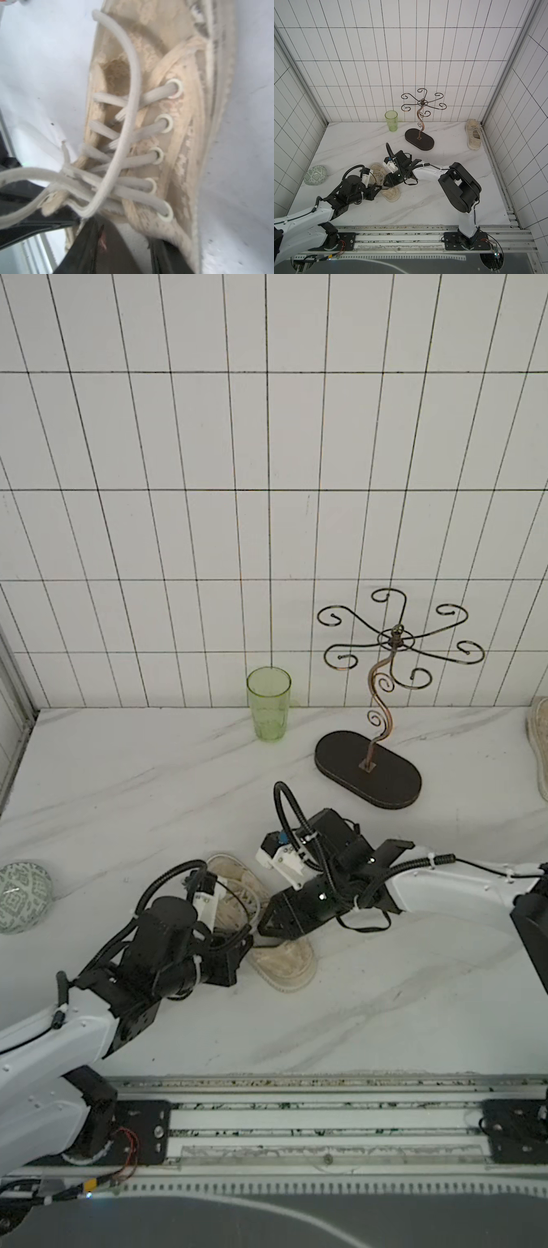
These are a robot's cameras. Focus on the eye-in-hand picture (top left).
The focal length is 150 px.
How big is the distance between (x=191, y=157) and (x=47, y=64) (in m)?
0.234

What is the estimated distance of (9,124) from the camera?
282mm

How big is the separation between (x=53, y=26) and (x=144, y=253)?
0.915ft

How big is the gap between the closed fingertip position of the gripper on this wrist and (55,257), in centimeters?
19.1

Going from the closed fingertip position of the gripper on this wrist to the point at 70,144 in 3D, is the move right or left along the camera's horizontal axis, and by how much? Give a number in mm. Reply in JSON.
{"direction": "left", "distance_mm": 75}

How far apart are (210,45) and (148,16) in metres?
0.039

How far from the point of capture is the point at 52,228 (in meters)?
0.104

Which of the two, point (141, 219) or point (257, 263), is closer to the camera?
point (141, 219)

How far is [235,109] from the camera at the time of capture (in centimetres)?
10.4

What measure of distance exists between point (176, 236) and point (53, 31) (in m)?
0.263

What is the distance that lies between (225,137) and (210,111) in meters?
0.040

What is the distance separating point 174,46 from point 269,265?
12.9 cm

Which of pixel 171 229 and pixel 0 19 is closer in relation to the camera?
pixel 171 229

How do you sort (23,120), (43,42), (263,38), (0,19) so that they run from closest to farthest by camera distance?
(263,38), (43,42), (23,120), (0,19)

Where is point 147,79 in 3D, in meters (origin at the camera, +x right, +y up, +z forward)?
(0.005, 0.029, 0.083)

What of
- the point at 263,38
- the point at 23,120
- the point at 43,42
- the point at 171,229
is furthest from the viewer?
the point at 23,120

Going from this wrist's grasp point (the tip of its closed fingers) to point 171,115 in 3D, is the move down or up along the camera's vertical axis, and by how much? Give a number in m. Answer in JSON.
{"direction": "up", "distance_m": 0.061}

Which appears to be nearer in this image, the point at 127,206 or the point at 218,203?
the point at 127,206

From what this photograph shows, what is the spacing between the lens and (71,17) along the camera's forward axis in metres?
0.187

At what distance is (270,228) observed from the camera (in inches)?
3.84

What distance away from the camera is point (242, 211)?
0.341ft

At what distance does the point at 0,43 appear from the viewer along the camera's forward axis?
311mm

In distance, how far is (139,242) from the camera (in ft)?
0.444

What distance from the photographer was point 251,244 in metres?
0.102

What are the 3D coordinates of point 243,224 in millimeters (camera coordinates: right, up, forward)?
(66, -52, 104)

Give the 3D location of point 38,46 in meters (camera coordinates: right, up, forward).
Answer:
(-0.157, 0.133, 0.228)

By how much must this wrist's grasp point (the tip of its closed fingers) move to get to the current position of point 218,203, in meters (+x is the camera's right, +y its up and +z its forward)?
(0.063, 0.008, 0.015)
